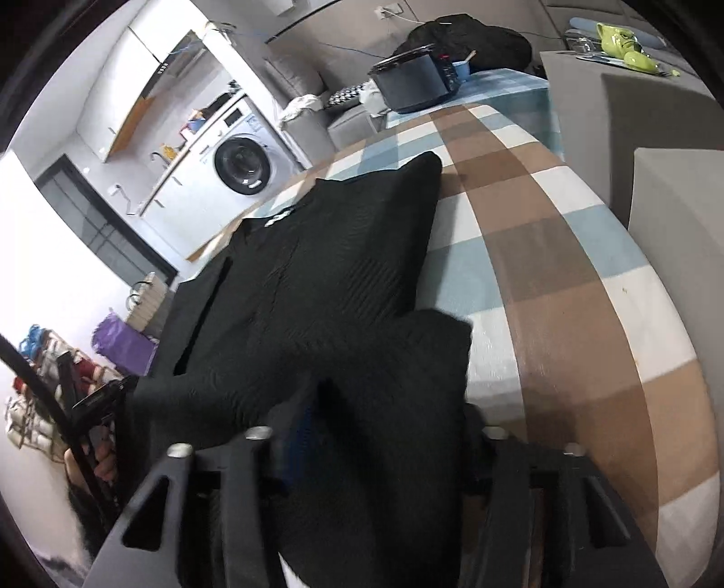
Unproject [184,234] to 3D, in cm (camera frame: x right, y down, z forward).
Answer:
(-242.0, -99.6, 287.5)

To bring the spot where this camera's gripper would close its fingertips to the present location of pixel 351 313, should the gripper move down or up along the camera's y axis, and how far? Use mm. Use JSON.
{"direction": "up", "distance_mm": 35}

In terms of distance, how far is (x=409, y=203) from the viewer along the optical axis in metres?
0.233

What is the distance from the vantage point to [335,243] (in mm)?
249

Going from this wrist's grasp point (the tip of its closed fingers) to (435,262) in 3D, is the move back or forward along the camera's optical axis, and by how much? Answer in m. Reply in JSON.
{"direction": "forward", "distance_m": 0.079}

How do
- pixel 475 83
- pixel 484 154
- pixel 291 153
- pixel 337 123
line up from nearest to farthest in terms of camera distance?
pixel 484 154 → pixel 475 83 → pixel 337 123 → pixel 291 153

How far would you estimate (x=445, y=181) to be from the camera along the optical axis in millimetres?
268

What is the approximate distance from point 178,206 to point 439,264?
3.540 meters

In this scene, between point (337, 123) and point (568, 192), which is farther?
point (337, 123)

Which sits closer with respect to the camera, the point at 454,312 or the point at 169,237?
the point at 454,312

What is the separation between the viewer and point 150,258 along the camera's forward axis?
9.290 feet

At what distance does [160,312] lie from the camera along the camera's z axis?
5.015 ft

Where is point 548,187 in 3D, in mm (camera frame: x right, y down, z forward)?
(156, -110, 193)

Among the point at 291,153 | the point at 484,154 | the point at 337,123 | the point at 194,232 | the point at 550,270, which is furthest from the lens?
the point at 194,232

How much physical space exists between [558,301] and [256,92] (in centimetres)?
241.3

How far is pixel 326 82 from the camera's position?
1.957 metres

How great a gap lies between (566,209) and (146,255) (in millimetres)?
4204

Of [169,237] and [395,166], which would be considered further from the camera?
[169,237]

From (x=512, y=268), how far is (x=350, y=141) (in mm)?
1811

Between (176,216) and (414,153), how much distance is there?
3529 millimetres

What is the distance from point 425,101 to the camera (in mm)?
807

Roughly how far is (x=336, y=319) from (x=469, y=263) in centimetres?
10.4

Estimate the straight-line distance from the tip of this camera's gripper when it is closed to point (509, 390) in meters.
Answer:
0.071

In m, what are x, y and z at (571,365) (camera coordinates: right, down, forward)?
(0.105, 0.029, 0.118)

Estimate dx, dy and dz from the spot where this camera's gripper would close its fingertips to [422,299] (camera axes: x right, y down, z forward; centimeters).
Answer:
(3.4, -4.5, 6.5)

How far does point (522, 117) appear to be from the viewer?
67.4 centimetres

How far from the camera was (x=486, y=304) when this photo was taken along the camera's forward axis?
0.166 meters
